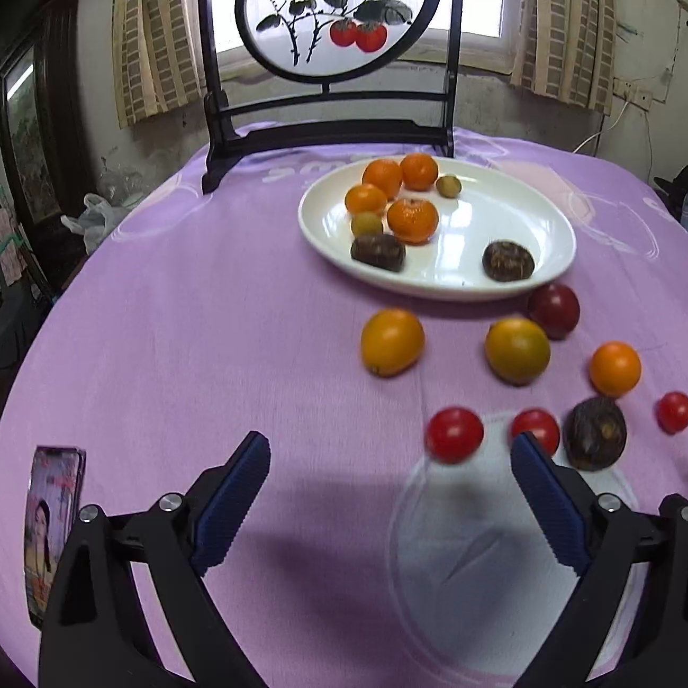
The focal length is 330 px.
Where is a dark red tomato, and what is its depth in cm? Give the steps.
Position in the image: (454, 431)
Edge pixels: (432, 456), (474, 413)
Size in the image = √((474 - 432)² + (456 - 413)²) = 60 px
Actual size ≈ 3.0 cm
Distance from the camera = focal length · actual size / size in the image = 330 · 3.0 / 60 = 16.5 cm
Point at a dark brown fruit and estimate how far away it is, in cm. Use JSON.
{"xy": [595, 426], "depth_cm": 15.3}
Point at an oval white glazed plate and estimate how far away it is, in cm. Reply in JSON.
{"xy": [495, 206], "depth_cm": 32.4}
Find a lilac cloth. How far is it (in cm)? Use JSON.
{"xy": [204, 326], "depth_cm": 21.7}
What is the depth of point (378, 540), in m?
0.139
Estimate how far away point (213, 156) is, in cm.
36.4
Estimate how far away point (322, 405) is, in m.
0.184
